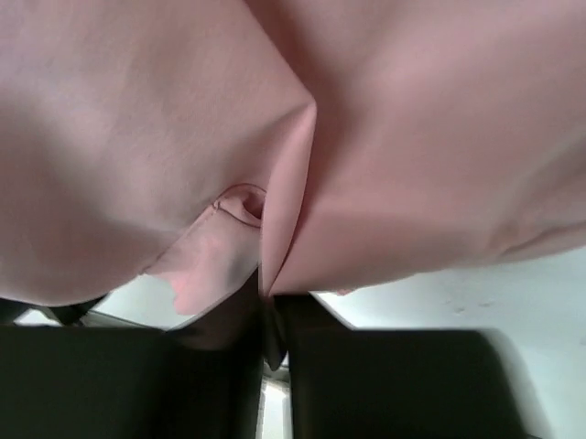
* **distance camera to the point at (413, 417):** 3 centimetres
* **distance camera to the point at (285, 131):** 14 centimetres
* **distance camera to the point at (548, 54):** 13 centimetres
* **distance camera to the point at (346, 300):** 26 centimetres
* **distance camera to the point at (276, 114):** 14 centimetres
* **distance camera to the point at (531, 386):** 22 centimetres
